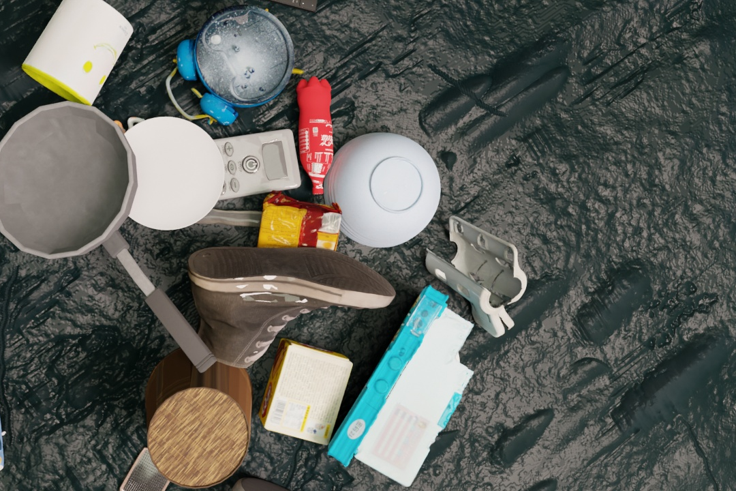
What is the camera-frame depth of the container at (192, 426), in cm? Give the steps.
Edges: (180, 349), (180, 486)
Actual size parallel to the image plane ≈ 15.2 cm
Apparent size = 486 − 349 = 137 px
Focal length ≈ 630 px
Distance = focal length × actual size / apparent size = 630 × 15.2 / 137 = 69.9 cm
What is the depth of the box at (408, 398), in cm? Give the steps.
Edges: (446, 296), (344, 465)
Actual size parallel to the image plane ≈ 24.5 cm
Apparent size = √((446 − 344)² + (465 − 296)²) = 197 px
Distance = focal length × actual size / apparent size = 630 × 24.5 / 197 = 78.4 cm
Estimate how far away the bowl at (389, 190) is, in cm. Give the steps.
Edges: (323, 188), (440, 188)
Actual size parallel to the image plane ≈ 14.5 cm
Apparent size = 440 − 323 = 117 px
Distance = focal length × actual size / apparent size = 630 × 14.5 / 117 = 78.1 cm
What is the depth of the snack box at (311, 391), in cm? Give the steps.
Edges: (318, 348), (291, 436)
Actual size parallel to the image plane ≈ 11.3 cm
Apparent size = √((318 − 291)² + (436 − 348)²) = 92 px
Distance = focal length × actual size / apparent size = 630 × 11.3 / 92 = 77.4 cm
